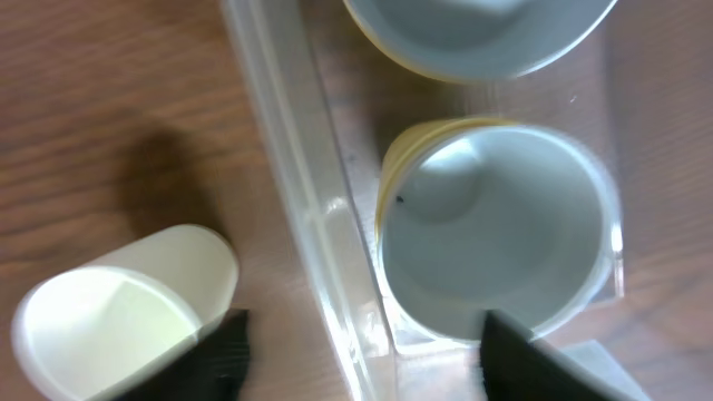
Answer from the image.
Q1. How far does the surface at column 485, row 173 sit from the surface at column 246, row 80? Measure in m. Leave out the unit.
A1. 0.147

Q2. Can you tell how much farther the camera is from the surface at column 372, row 354 than from the surface at column 80, row 277? Measure in m. Leave out the unit.
A2. 0.110

Q3. Distance from camera to the surface at column 485, row 173: does it exceed 0.09 m? Return a boolean.
A3. true

Q4. How far from the camera would you say the surface at column 621, row 146 is? Measure in m. Leave out the unit.
A4. 0.219

Q5. Based on this photo, what's the distance between the surface at column 621, row 146 and the surface at column 653, row 157? Measure in m. Leave out the unit.
A5. 0.023

Q6. Is distance camera to the surface at column 246, row 80 smaller than 0.4 m? Return a boolean.
A6. true

